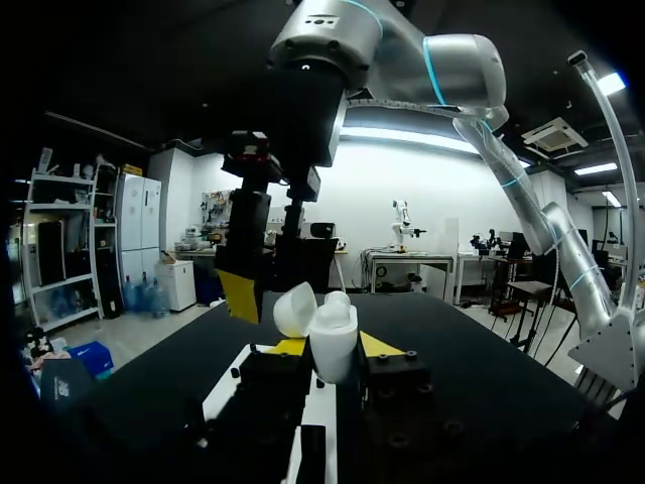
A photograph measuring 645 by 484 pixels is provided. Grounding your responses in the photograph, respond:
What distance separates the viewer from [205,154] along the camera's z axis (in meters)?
3.097

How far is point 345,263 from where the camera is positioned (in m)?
3.162

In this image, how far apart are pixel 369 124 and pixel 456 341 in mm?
2963

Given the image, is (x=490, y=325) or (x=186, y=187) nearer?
(x=490, y=325)

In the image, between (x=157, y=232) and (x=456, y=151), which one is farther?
(x=456, y=151)

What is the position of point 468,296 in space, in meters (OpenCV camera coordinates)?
(2.201, 0.724, 3.043)

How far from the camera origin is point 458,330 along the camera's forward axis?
403 mm

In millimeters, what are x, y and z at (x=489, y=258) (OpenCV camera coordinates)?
(2064, 64, 2355)

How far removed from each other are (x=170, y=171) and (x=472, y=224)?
5181 mm

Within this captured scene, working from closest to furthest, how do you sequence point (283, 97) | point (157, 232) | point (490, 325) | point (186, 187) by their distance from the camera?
point (283, 97) < point (490, 325) < point (157, 232) < point (186, 187)

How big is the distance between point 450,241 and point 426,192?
917 mm

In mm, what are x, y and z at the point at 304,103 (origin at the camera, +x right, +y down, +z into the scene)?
(-21, -100, 114)

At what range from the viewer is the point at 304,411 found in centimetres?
19.0

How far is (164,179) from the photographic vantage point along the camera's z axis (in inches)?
99.44

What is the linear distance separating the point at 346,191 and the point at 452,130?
2.047 meters

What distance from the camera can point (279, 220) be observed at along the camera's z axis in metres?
3.146

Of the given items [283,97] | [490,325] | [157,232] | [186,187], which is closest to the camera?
[283,97]

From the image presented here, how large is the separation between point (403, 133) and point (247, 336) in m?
3.066

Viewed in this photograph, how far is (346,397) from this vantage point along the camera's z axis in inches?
8.89

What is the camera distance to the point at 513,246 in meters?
1.969

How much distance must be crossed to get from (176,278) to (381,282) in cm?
277.6

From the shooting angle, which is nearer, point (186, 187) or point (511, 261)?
point (511, 261)

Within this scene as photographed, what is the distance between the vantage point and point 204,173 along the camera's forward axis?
3.116 metres
